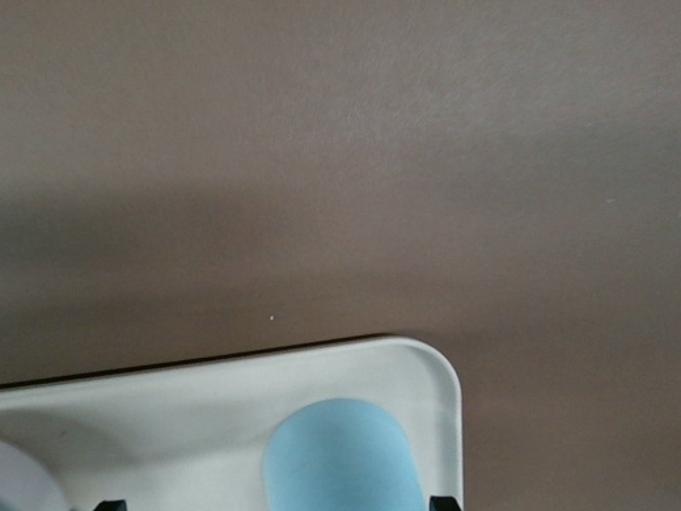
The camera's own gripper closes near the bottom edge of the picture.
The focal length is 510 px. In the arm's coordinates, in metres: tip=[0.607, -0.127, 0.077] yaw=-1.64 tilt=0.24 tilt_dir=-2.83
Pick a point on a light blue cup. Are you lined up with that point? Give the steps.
Light blue cup: at (342, 484)
Where the gripper would land: (275, 395)
Offset right in the picture ≈ 0.024 m
Offset up in the picture ≈ -0.012 m
Picture right, in the arm's axes = (cos(yaw), sin(yaw)) = (cos(-1.64), sin(-1.64)) = (-0.069, -0.998)
Picture up, in the arm's axes = (-sin(yaw), cos(yaw)) = (0.998, -0.069)
Move = offset right · picture right + offset up · picture up = 0.024 · (-0.069, -0.998) + (-0.012) · (0.998, -0.069) = (-0.014, -0.023) m
Goal = tip + move = (0.607, -0.127) + (-0.014, -0.023) = (0.593, -0.150) m
Length of the move = √((-0.014)² + (-0.023)²) = 0.027 m
Lined up (within 0.02 m)? 0.027 ≥ 0.02, so no
